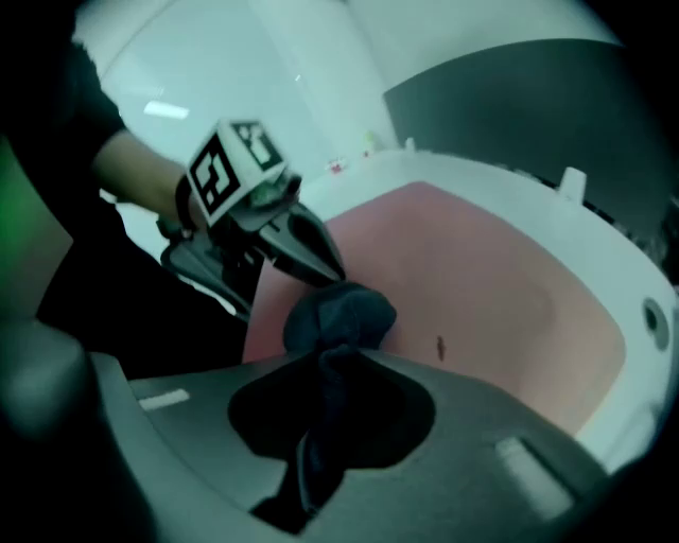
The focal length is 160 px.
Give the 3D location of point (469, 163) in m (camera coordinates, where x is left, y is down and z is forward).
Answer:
(-0.319, -0.260, 0.288)

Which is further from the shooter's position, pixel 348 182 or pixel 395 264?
pixel 348 182

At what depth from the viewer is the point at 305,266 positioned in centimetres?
14.7

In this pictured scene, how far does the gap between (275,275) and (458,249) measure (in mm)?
281

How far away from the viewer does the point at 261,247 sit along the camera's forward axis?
135 millimetres

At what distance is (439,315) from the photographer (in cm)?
13.0

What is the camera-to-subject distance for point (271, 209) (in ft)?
0.45

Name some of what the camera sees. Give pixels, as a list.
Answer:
- dark cloth (340, 312)

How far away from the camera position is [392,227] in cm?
23.9

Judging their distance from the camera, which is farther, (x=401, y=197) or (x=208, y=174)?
(x=401, y=197)

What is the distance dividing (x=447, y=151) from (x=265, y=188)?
51.5cm

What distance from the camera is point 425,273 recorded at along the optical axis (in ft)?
0.54

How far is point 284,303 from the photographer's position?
0.707 feet

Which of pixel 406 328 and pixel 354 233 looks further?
pixel 354 233

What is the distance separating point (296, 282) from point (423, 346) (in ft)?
0.61

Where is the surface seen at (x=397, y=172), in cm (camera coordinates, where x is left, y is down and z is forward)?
(-16.2, -27.6, 40.1)

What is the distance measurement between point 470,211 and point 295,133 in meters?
0.85

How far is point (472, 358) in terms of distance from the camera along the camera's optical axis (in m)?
0.10
